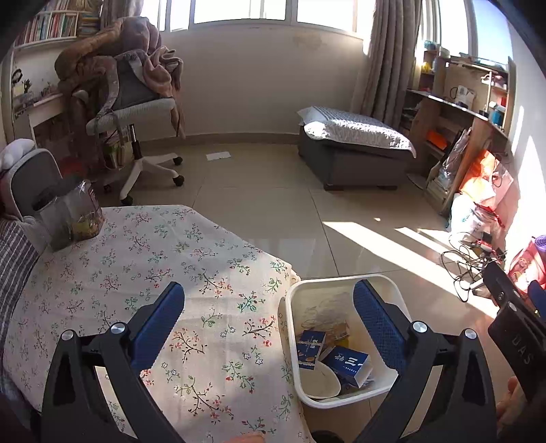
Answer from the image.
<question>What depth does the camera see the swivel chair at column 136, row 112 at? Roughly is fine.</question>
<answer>72 cm</answer>
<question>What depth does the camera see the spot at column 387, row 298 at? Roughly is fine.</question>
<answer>35 cm</answer>
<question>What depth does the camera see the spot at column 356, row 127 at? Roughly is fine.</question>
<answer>92 cm</answer>
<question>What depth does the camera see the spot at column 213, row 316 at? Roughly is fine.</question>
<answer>29 cm</answer>
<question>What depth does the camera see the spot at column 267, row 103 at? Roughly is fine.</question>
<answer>149 cm</answer>
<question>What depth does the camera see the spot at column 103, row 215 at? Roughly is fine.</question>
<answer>47 cm</answer>
